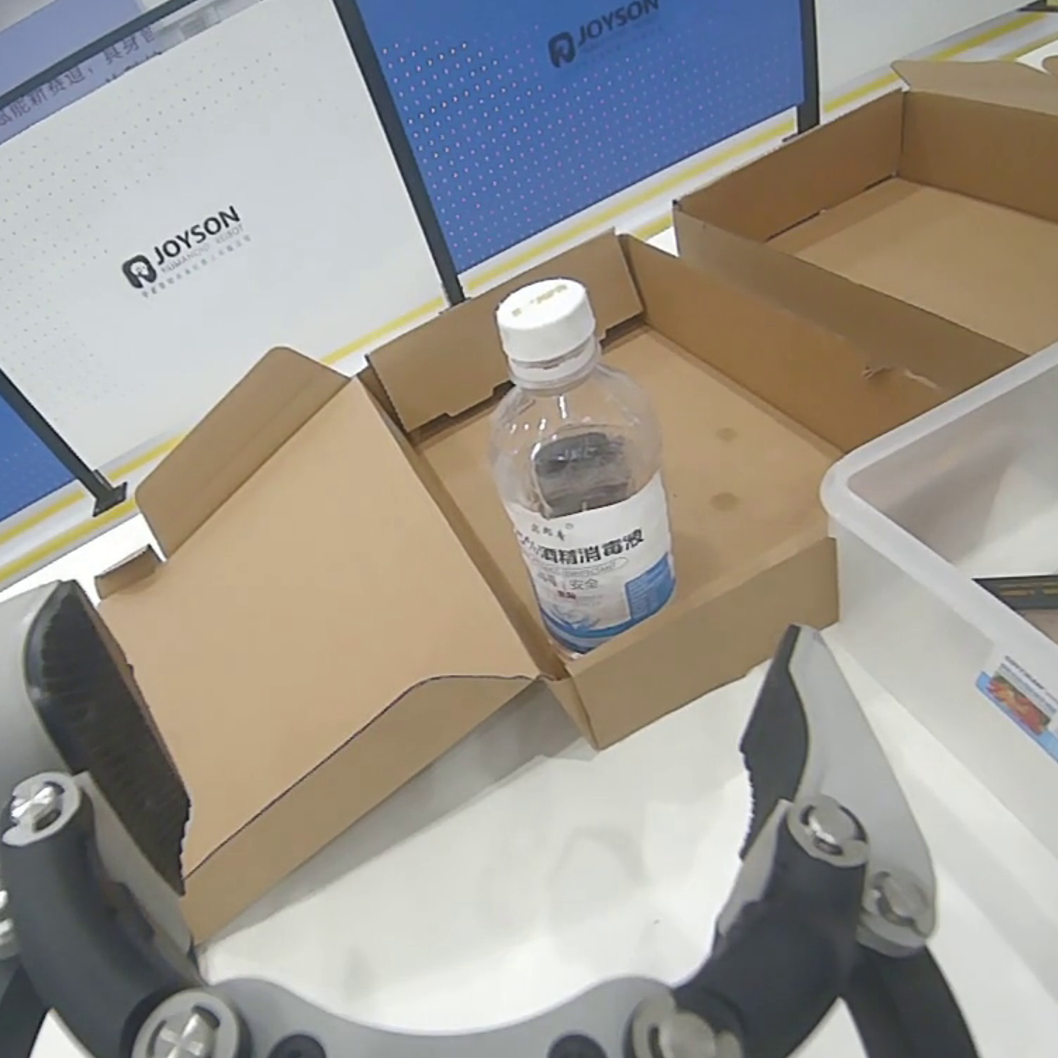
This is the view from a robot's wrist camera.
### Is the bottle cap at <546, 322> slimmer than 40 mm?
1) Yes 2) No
1) Yes

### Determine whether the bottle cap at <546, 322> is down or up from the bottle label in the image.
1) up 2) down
1) up

